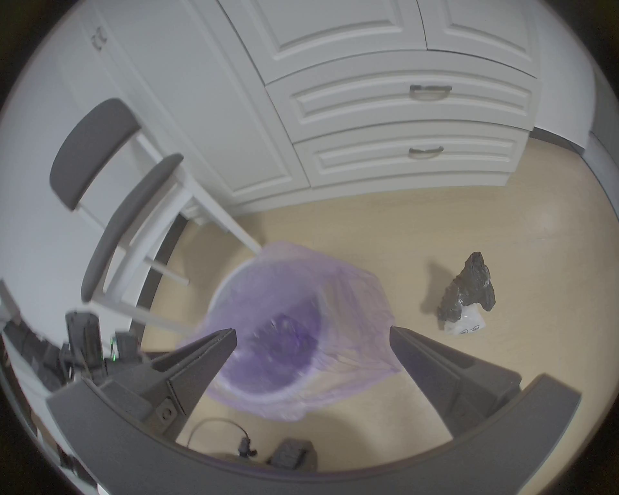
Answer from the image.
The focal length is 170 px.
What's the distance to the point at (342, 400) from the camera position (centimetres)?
Roughly 30.5 centimetres.
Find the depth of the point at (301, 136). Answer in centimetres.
It's roughly 42.9 centimetres from the lens.
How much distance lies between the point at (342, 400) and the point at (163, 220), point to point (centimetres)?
It's about 56.7 centimetres.
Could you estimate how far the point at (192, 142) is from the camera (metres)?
0.452 metres, roughly.
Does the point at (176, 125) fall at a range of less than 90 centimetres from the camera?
yes
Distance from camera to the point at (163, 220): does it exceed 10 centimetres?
yes
